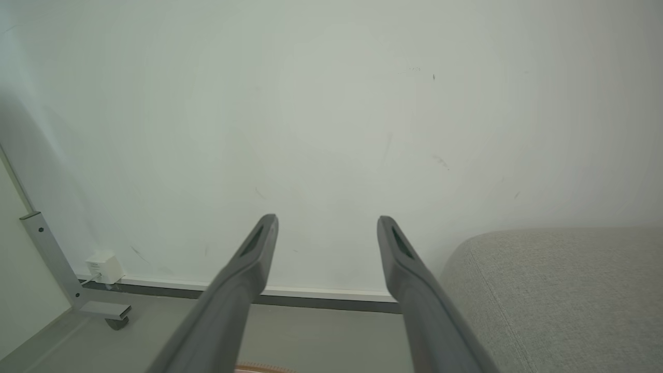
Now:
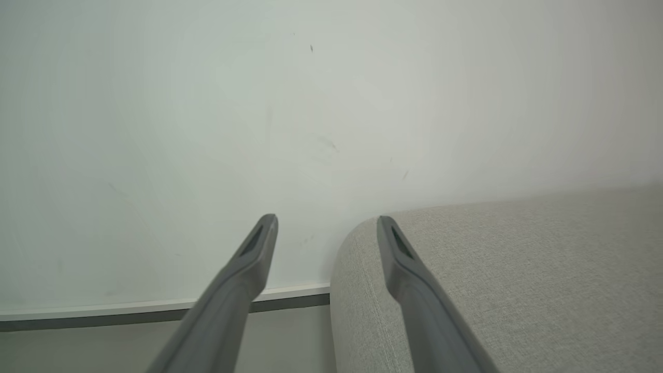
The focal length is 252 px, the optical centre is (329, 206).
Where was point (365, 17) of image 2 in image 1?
[489, 48]
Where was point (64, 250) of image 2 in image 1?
[213, 237]
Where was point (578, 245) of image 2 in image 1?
out of view
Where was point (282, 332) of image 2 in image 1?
[377, 333]
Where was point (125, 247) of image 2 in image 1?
hidden
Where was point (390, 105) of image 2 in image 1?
[507, 126]
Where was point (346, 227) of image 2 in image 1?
[449, 240]
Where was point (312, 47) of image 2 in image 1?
[435, 77]
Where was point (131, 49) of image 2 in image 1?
[288, 85]
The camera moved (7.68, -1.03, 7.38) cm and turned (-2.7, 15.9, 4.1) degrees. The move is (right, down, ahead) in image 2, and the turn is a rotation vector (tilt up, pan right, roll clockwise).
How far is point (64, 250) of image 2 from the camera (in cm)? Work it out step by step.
Same point in image 1: (213, 237)
Lens distortion: too large to triangulate
Depth by eye ≈ 53.7 cm
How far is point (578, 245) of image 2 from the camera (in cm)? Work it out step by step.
Same point in image 1: out of view, so can't triangulate
Depth by eye ≈ 28.0 cm
